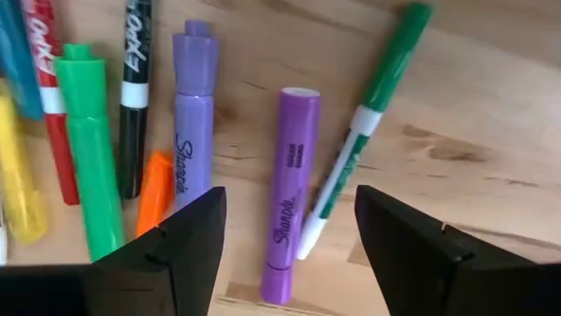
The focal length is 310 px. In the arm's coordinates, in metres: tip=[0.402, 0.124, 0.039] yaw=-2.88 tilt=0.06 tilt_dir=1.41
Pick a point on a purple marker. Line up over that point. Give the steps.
Purple marker: pixel (300, 99)
Spot straight below the gripper: (291, 158)
Gap right in the image ≈ 0.003 m
Gap up in the image ≈ 0.027 m
Image right, in the arm's axes = (cos(yaw), sin(yaw)) = (cos(-2.88), sin(-2.88)) = (-0.966, -0.259)
Image up, in the arm's axes = (-sin(yaw), cos(yaw)) = (0.259, -0.966)
Move = gap right × image right + gap up × image up = 0.003 × (-0.966, -0.259) + 0.027 × (0.259, -0.966) = (0.004, -0.027) m
New position = tip + move = (0.402, 0.124) + (0.004, -0.027) = (0.406, 0.097) m
Length of the move = √(0.004² + (-0.027)²) = 0.027 m
Lined up before moving (within 0.02 m)? 0.027 ≥ 0.02, so no
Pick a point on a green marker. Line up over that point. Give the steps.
Green marker: pixel (418, 11)
Spot straight below the gripper: (291, 158)
Gap right in the image ≈ 0.050 m
Gap up in the image ≈ 0.061 m
Image right, in the arm's axes = (cos(yaw), sin(yaw)) = (cos(-2.88), sin(-2.88)) = (-0.966, -0.259)
Image up, in the arm's axes = (-sin(yaw), cos(yaw)) = (0.259, -0.966)
Move = gap right × image right + gap up × image up = 0.050 × (-0.966, -0.259) + 0.061 × (0.259, -0.966) = (-0.033, -0.072) m
New position = tip + move = (0.402, 0.124) + (-0.033, -0.072) = (0.369, 0.052) m
Length of the move = √((-0.033)² + (-0.072)²) = 0.079 m
Lined up before moving (within 0.02 m)? 0.079 ≥ 0.02, so no
